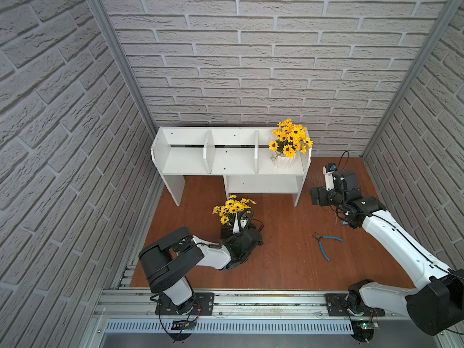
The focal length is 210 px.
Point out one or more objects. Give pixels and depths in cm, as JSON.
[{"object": "blue handled pliers", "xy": [319, 238], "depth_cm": 91.7}]
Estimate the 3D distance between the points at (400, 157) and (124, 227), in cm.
127.2
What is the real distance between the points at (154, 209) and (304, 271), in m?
0.74
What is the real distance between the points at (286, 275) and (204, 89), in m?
0.88
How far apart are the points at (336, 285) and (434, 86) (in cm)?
84.0
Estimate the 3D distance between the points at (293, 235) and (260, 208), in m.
0.20
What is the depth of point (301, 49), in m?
0.84
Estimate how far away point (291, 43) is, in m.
0.82
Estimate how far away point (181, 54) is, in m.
0.85
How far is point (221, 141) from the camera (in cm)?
86.2
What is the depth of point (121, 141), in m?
0.87
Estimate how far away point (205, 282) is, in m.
0.81
